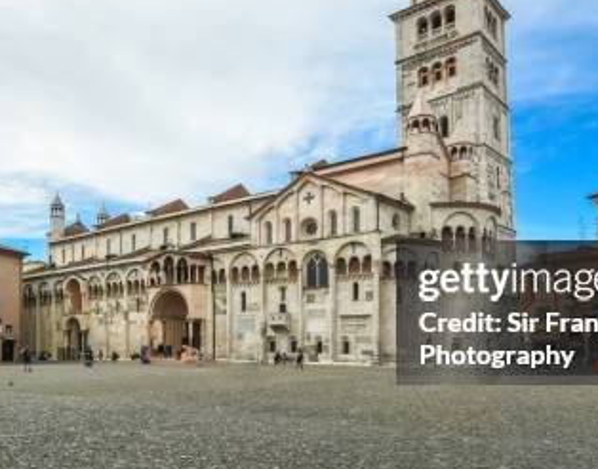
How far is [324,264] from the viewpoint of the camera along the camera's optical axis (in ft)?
178

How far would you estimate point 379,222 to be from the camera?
51.5 m

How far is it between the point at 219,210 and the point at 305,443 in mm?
59234

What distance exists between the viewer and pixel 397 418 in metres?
17.4

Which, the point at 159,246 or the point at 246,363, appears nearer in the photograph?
the point at 246,363

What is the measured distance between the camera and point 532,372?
1520 inches

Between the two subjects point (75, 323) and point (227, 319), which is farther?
point (75, 323)

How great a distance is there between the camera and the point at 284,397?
78.2ft

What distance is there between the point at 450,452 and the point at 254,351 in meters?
46.9

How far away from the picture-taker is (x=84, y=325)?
74.9m

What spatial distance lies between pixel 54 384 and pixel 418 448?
23050 mm

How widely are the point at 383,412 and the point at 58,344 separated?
6627 cm

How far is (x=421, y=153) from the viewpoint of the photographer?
5519 centimetres

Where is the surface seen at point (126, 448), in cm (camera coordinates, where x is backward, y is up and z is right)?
(-1279, -381, -310)

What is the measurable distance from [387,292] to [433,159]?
12.1 metres

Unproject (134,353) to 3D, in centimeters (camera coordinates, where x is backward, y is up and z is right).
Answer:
(-6884, -1152, -1618)

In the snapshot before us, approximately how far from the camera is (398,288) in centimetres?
5070

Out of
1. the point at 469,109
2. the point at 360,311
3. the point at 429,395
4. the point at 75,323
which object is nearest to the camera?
the point at 429,395

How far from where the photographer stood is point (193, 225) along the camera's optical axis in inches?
2939

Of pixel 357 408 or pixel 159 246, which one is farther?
pixel 159 246

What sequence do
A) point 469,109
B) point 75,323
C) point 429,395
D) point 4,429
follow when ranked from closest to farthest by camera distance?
point 4,429
point 429,395
point 469,109
point 75,323

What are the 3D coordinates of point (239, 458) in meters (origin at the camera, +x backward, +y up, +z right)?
(-11.81, -3.66, -1.00)

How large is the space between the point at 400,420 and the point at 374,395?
24.6 ft
